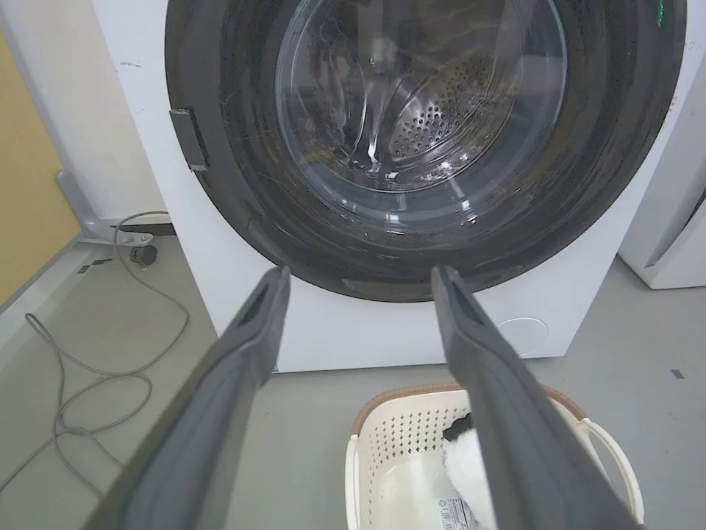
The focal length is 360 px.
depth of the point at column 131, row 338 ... 80.0 cm.
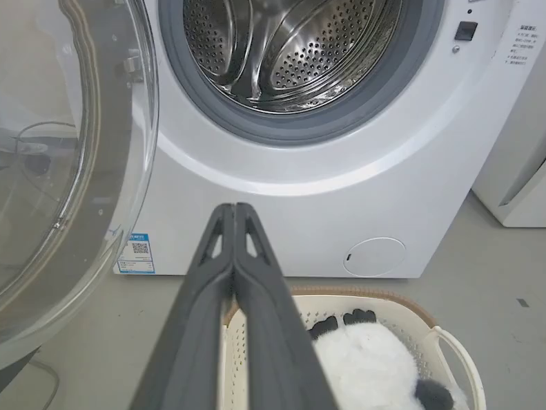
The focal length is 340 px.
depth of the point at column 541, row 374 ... 60.6 cm.
